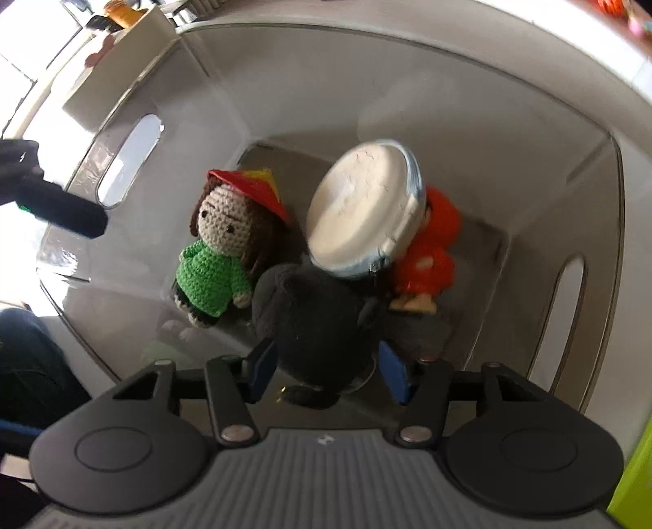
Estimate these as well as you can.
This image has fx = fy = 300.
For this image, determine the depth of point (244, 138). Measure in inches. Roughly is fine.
Its depth is about 11 inches.
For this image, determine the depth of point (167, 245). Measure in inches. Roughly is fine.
Its depth is about 11 inches.
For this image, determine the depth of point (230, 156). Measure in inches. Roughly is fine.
Its depth is about 11 inches.
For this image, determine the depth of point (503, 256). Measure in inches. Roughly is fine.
Its depth is about 9 inches.
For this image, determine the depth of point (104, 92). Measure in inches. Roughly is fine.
Its depth is about 11 inches.
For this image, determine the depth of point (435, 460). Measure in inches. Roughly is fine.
Its depth is about 2 inches.
